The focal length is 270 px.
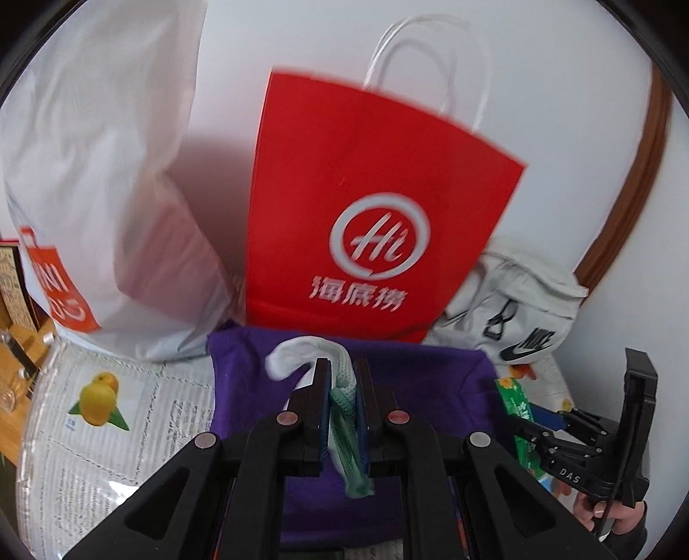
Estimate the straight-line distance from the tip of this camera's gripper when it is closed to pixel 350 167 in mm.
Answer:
139

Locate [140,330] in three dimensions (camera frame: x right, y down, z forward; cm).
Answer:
(-16.9, 2.6, 17.6)

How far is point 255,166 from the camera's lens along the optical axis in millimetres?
173

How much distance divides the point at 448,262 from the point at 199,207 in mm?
290

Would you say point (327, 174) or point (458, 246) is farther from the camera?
point (458, 246)

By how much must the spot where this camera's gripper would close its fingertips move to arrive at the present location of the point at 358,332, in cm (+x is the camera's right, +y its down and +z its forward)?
(2.1, 0.3, 17.1)

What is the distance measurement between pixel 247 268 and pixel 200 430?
0.164 metres

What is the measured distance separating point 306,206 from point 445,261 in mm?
141

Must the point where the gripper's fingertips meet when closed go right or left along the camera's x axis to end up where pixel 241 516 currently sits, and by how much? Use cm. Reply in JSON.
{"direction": "left", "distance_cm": 2.0}

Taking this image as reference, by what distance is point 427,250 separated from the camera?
23.1cm

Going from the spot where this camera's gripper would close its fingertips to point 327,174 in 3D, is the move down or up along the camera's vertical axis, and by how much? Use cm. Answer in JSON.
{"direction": "up", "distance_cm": 12.7}

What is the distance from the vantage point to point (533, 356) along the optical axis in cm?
36.8

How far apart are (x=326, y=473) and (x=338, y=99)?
0.300 m

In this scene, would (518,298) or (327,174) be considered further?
(518,298)

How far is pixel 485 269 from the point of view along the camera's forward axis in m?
0.293

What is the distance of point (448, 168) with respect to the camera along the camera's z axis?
0.585ft

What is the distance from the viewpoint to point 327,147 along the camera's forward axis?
16.5 cm

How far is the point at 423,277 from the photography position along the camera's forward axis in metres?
0.253

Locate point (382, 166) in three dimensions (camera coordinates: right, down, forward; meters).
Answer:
(0.031, -0.098, 0.176)

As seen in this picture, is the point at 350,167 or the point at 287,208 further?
the point at 287,208

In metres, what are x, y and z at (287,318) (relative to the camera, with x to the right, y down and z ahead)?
(-0.058, 0.021, 0.284)

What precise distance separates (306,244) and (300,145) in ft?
0.279

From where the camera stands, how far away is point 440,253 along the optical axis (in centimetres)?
23.4

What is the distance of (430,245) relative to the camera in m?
0.227

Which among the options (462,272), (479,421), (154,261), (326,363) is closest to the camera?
(326,363)

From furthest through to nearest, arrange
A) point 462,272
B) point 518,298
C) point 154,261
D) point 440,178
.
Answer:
1. point 518,298
2. point 462,272
3. point 440,178
4. point 154,261

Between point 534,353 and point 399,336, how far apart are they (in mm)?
272
